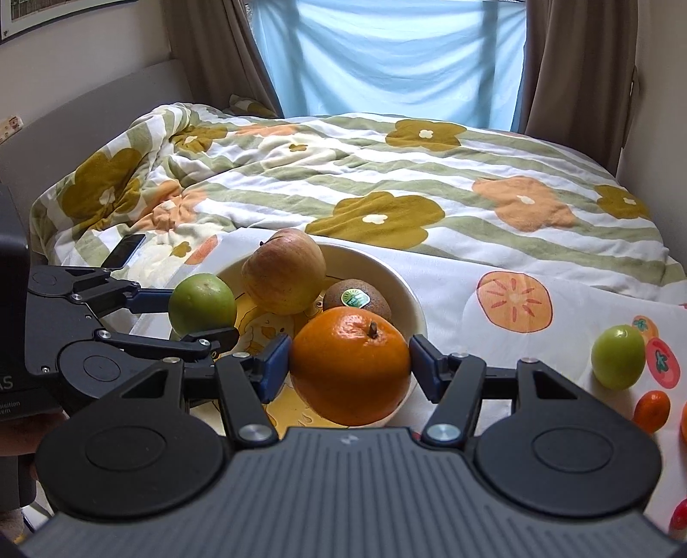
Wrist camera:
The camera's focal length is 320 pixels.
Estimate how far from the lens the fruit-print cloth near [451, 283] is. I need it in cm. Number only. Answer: 29.9
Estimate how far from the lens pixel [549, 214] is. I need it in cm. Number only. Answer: 68.2
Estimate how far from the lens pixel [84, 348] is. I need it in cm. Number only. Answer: 10.9
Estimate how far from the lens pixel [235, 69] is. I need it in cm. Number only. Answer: 135.5
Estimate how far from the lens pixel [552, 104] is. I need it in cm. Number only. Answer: 101.0
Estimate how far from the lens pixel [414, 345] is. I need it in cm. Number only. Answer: 12.4
